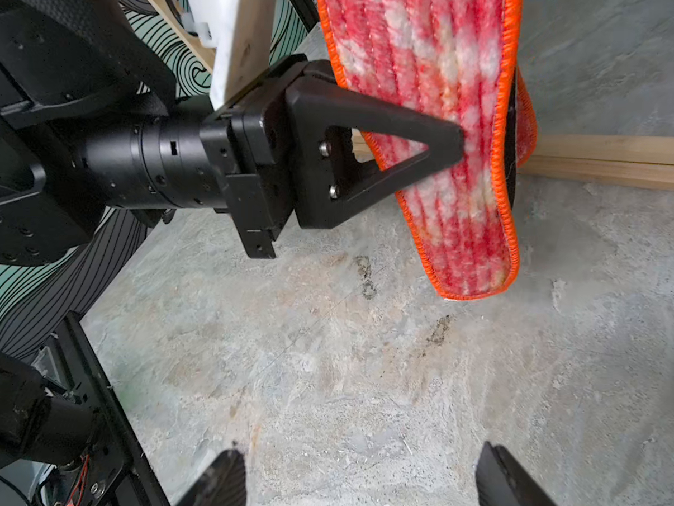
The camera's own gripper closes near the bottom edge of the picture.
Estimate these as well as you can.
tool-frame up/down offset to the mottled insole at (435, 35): up 10.2 cm
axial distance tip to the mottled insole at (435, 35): 11.1 cm
